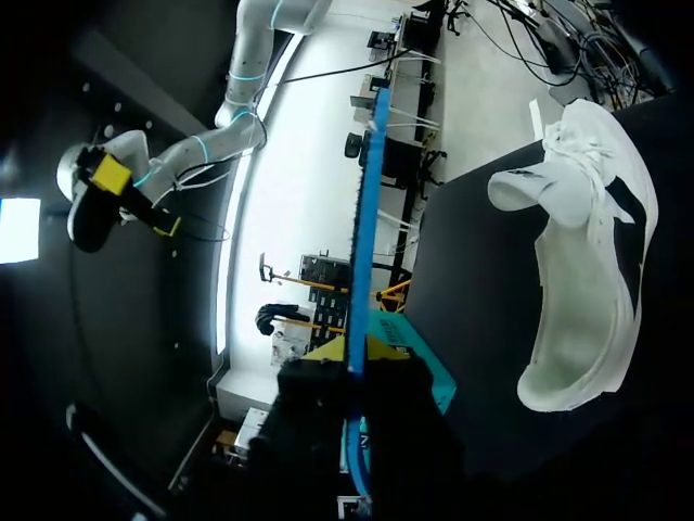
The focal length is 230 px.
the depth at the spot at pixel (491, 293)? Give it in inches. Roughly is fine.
approximately 12in
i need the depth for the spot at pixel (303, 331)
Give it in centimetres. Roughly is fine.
approximately 331cm
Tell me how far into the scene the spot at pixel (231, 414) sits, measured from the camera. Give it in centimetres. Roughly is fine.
approximately 285cm
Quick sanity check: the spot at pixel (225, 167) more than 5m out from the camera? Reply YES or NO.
NO
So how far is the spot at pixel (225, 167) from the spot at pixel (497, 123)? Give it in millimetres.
approximately 3328mm
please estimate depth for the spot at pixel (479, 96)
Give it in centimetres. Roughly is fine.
approximately 151cm
